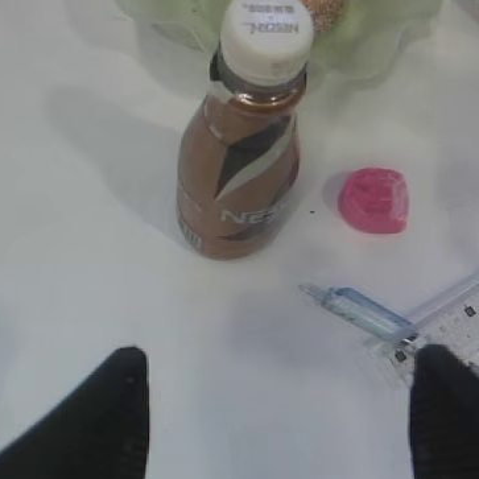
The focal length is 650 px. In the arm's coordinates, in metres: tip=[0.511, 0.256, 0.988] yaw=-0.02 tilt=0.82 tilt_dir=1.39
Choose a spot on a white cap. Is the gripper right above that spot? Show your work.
White cap: at (265, 31)
Where the gripper would land: (193, 477)
Offset right in the picture ≈ 0.003 m
Offset up in the picture ≈ 0.131 m
Picture right, in the arm's axes = (cos(yaw), sin(yaw)) = (cos(-0.02), sin(-0.02)) = (1.000, -0.020)
Picture up, in the arm's axes = (-sin(yaw), cos(yaw)) = (0.020, 1.000)
Move = offset right × picture right + offset up × picture up = 0.003 × (1.000, -0.020) + 0.131 × (0.020, 1.000) = (0.006, 0.131) m
Goal = tip + move = (0.511, 0.256) + (0.006, 0.131) = (0.517, 0.387) m
Distance to move = √(0.006² + 0.131²) = 0.131 m
Lined up (within 0.02 m)? 0.131 ≥ 0.02, so no
